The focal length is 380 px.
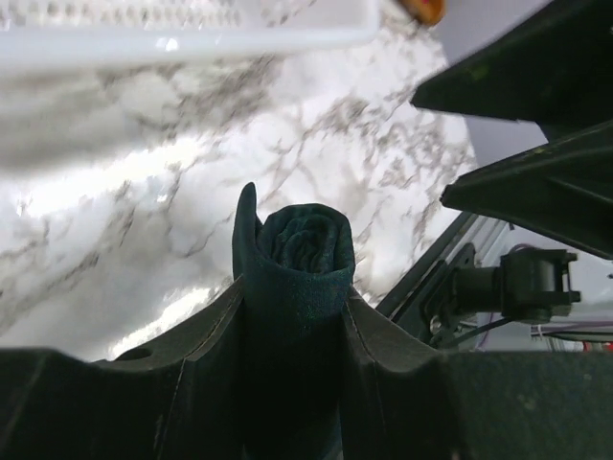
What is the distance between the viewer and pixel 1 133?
0.197 meters

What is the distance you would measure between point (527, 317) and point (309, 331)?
44.5 cm

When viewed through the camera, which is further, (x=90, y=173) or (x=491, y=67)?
(x=90, y=173)

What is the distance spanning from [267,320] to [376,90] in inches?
17.27

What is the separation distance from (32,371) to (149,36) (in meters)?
0.159

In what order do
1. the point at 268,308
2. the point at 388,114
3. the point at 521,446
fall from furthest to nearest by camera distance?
the point at 388,114
the point at 268,308
the point at 521,446

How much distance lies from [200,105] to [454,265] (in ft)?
1.369

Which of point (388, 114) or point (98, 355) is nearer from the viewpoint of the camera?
point (98, 355)

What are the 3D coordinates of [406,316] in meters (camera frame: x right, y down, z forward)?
(0.116, 0.098, 0.447)

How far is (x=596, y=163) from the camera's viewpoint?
0.129 metres

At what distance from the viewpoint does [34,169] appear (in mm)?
205

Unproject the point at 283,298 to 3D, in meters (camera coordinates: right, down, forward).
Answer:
(-0.007, 0.017, 0.101)

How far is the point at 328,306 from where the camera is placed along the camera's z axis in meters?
0.103

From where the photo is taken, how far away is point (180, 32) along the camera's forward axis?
0.165 meters

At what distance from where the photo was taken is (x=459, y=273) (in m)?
0.527

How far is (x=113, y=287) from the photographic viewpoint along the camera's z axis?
0.741ft

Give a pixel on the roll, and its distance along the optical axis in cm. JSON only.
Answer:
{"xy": [299, 254], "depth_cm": 13.0}

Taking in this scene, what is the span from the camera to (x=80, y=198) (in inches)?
8.63
